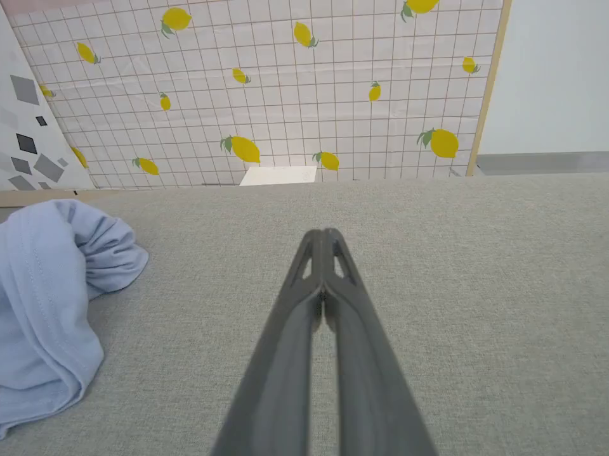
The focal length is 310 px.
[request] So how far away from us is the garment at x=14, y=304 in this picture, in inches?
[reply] Approximately 8.3 in.
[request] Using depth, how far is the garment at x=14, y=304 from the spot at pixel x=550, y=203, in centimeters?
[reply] Around 49.9 cm, point to point.
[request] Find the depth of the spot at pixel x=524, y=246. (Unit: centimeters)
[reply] Depth: 28.9 cm.
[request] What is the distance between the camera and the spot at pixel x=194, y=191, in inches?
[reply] It's 17.6 in away.
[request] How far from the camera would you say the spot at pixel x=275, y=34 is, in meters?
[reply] Around 0.701 m.
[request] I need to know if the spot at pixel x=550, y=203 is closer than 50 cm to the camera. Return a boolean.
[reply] true
